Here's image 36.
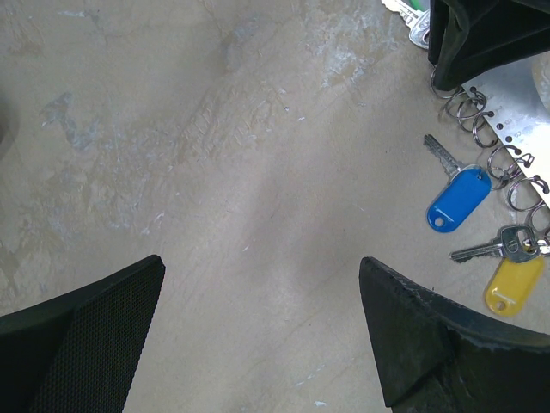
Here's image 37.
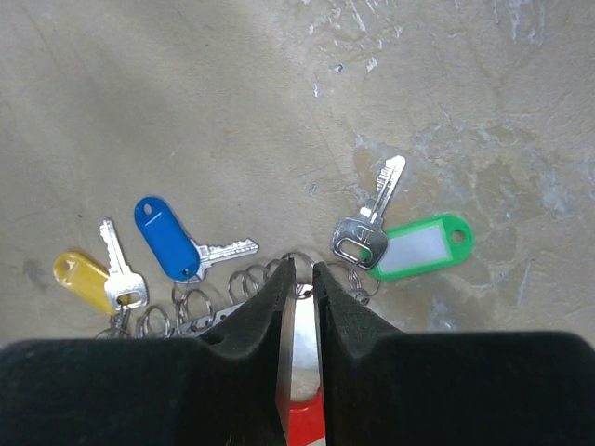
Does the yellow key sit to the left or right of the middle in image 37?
Left

